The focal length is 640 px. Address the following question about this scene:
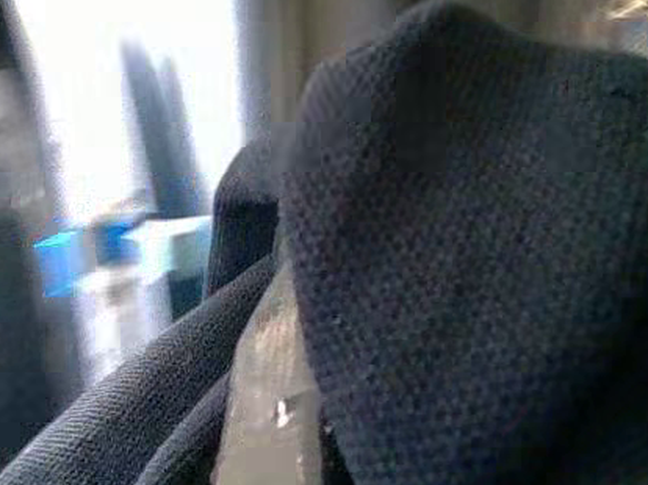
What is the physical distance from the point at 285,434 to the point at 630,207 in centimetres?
3.9

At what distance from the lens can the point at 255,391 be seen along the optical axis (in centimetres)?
6.8

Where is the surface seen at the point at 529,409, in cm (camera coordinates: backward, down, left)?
(-5.4, 1.4, -1.8)

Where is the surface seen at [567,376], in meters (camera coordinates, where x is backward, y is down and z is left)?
(-0.054, 0.011, -0.021)

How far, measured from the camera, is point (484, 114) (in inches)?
2.39

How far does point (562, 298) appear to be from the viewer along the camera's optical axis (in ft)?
0.174

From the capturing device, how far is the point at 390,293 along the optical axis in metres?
0.056

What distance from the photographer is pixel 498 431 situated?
0.054 m

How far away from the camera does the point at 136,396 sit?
8.3cm

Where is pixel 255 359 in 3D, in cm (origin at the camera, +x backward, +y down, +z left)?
(-7.2, 1.3, 0.8)

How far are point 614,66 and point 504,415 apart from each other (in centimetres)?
3.6

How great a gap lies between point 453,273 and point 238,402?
0.028 metres

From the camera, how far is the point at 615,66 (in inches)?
2.42

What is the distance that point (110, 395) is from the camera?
0.278 feet

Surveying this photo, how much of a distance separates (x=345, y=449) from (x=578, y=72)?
0.141ft

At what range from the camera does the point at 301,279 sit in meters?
0.061

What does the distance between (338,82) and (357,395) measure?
0.101 ft
